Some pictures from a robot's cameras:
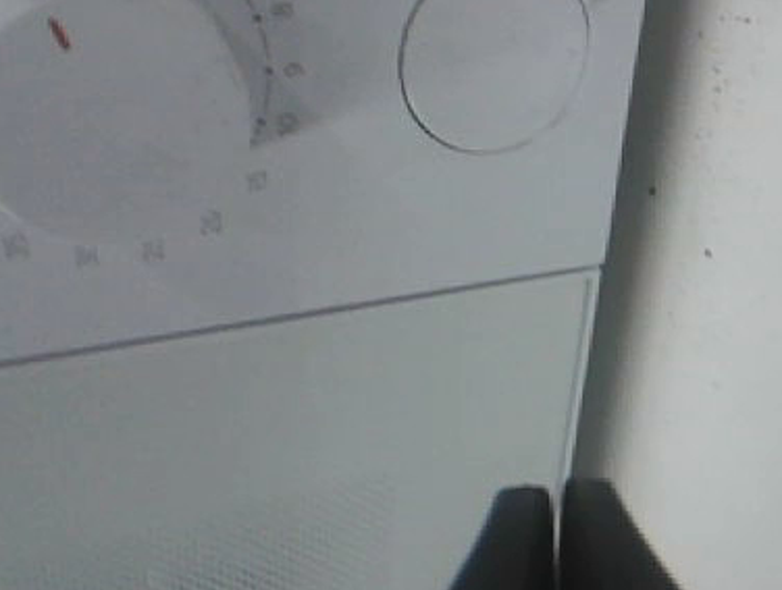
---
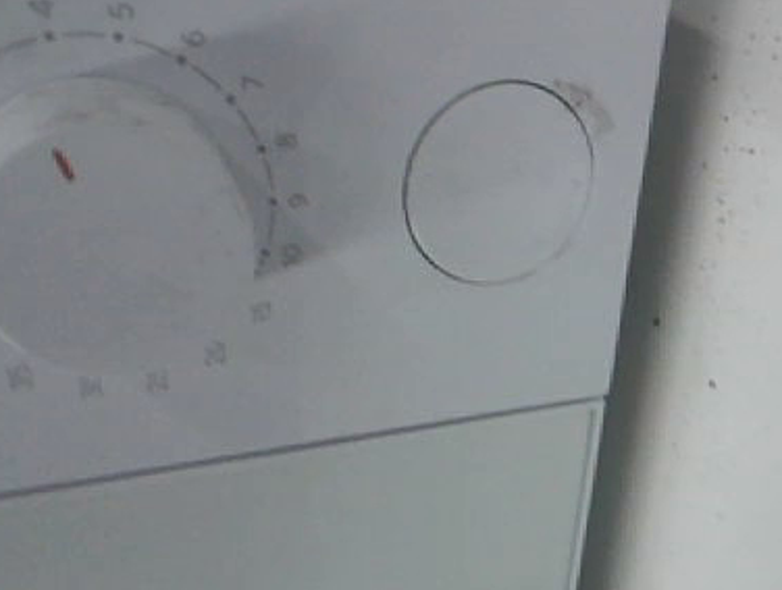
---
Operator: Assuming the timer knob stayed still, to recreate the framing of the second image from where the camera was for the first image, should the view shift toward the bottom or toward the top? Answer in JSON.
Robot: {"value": "toward the top"}
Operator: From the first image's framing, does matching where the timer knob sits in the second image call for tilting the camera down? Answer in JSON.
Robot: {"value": "no"}
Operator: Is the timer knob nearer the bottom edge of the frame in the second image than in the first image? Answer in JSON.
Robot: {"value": "yes"}
